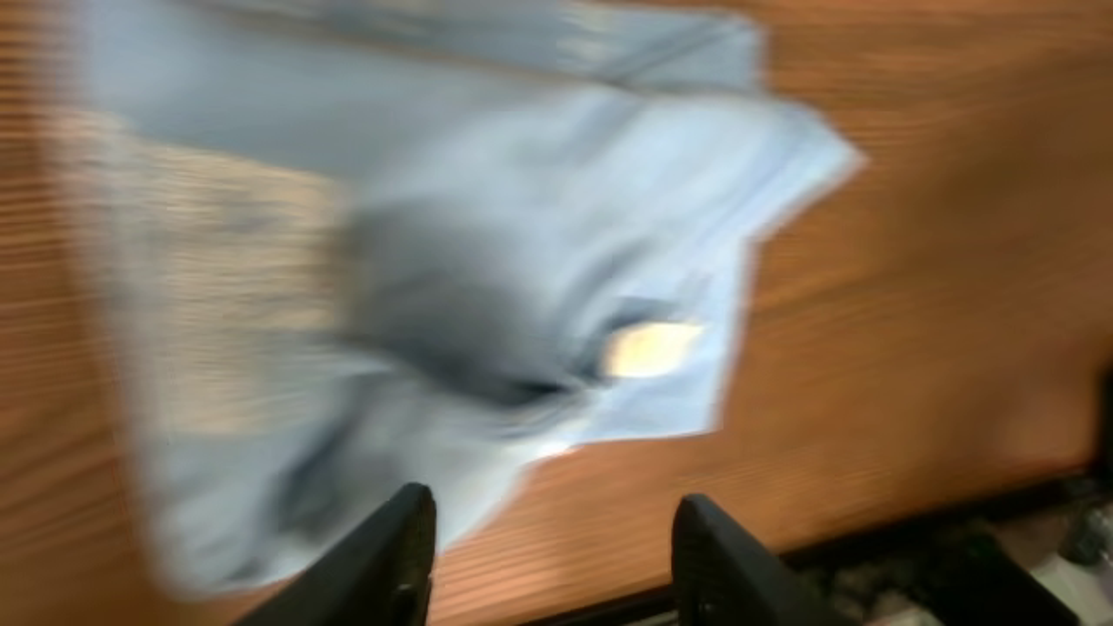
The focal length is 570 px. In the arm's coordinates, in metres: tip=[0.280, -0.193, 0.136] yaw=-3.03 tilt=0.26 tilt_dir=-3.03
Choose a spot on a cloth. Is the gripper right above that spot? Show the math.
Cloth: at (404, 218)
Going straight down, the gripper lands at: (462, 241)
Offset right in the image: about -0.021 m
Offset up in the image: about 0.011 m
Image right, in the arm's axes = (cos(yaw), sin(yaw)) = (cos(-3.03), sin(-3.03)) = (-0.994, -0.111)
Image up, in the arm's axes = (-sin(yaw), cos(yaw)) = (0.111, -0.994)
Move = offset right * image right + offset up * image up = -0.021 * (-0.994, -0.111) + 0.011 * (0.111, -0.994) = (0.022, -0.009) m
Goal = tip + move = (0.280, -0.193) + (0.022, -0.009) = (0.302, -0.202) m
Distance to move = sqrt(0.022^2 + (-0.009)^2) = 0.024 m
Lined up (within 0.02 m)? 0.024 >= 0.02, so no
